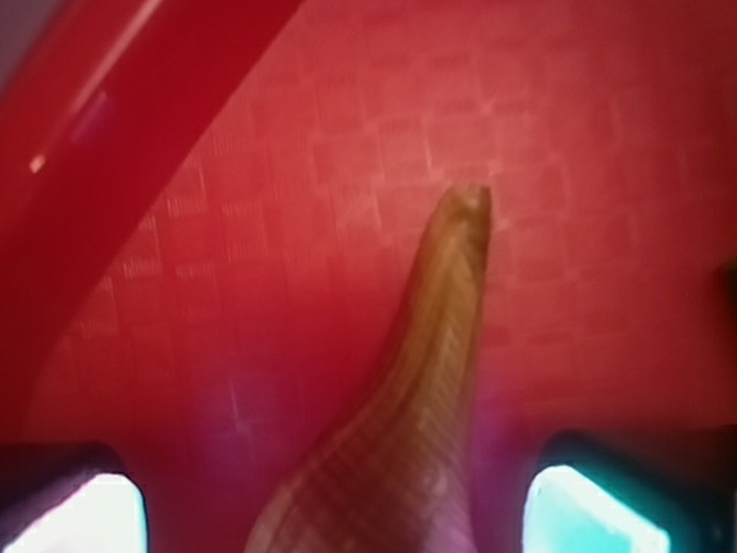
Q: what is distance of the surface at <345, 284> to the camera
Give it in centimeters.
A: I'd say 8 centimetres.
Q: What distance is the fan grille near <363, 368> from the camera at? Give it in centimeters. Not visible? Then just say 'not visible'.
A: not visible
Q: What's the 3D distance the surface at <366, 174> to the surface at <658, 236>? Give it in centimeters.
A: About 4 centimetres apart.
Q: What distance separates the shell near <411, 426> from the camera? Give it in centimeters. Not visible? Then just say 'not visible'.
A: 7 centimetres or so.
